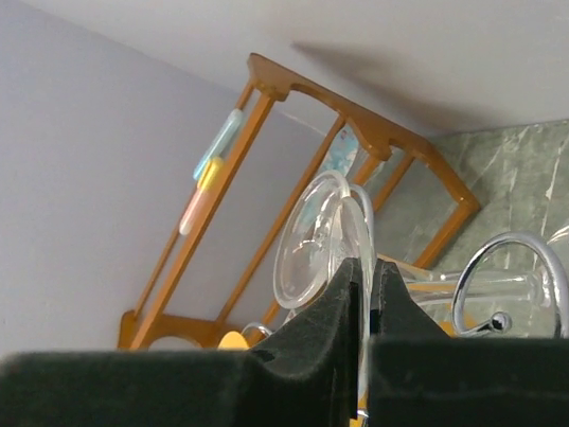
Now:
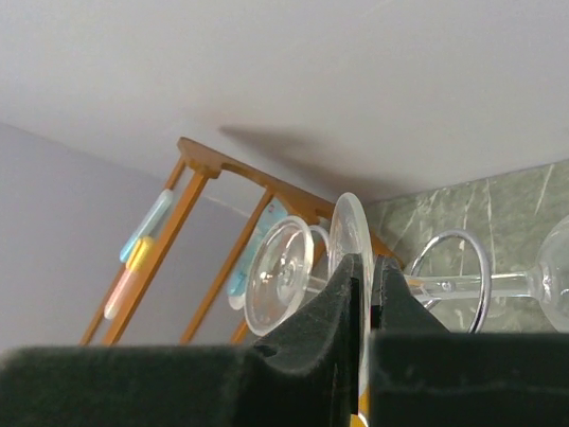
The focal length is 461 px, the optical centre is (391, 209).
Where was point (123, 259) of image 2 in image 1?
[196, 177]
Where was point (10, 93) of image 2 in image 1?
[91, 1]
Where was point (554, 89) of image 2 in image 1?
out of view
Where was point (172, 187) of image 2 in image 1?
[242, 106]
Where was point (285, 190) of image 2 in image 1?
[359, 115]
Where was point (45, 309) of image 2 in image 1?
[135, 216]
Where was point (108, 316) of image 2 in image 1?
[183, 232]
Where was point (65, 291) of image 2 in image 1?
[152, 200]
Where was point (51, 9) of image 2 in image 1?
out of view
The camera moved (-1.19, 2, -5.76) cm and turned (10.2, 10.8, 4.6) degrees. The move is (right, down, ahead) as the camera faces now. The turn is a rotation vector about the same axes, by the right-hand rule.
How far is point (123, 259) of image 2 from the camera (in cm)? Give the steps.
Same point in image 1: (196, 177)
Lens distortion: small
With the camera's turn undone = (196, 177) rotated by (-10.2, -10.8, -4.6) degrees = (83, 282)
Disparity in x = 83 − 123 = -40 px
Pixels from centre = 83 − 391 = -308 px
Depth = (focal length × move right − pixels from centre × move ahead) ÷ disparity = (461 × (-1.19) − (-308) × (-5.76)) ÷ (-40) = (-548.59 − 1774.08) ÷ (-40) = -2322.67 ÷ (-40) = 58.1 cm
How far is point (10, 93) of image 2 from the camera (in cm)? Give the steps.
Same point in image 1: (91, 1)
Lens distortion: too large to triangulate
Depth ≈ 60.8 cm
